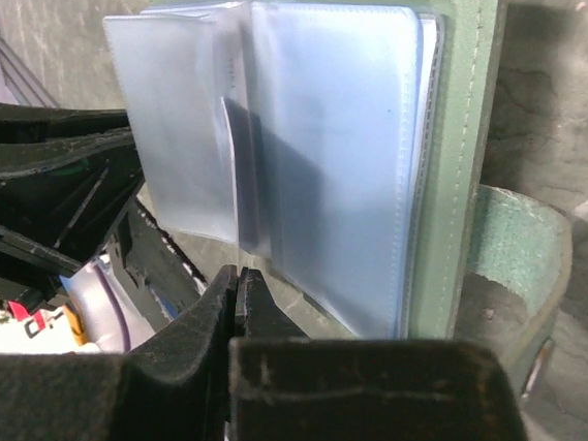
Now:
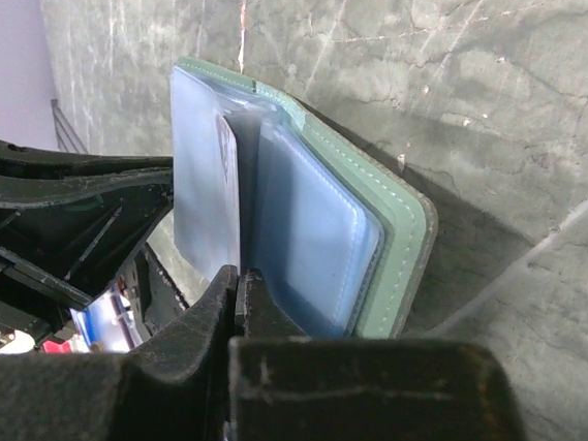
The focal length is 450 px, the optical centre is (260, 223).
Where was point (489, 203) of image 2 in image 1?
out of view
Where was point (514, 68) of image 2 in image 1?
out of view
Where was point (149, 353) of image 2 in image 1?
on the gripper
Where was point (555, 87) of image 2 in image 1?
out of view
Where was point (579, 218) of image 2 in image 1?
out of view
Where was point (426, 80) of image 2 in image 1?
out of view
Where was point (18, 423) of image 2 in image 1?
on the gripper
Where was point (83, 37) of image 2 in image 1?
out of view
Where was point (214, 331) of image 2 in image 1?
on the gripper
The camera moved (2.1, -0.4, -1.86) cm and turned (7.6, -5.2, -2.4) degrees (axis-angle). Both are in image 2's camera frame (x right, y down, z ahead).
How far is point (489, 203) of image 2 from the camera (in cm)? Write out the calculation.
In image 1: out of view, so can't triangulate
Depth by eye ≈ 9.6 cm
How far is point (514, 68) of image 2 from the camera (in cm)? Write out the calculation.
In image 1: out of view, so can't triangulate
Depth by eye ≈ 8.5 cm
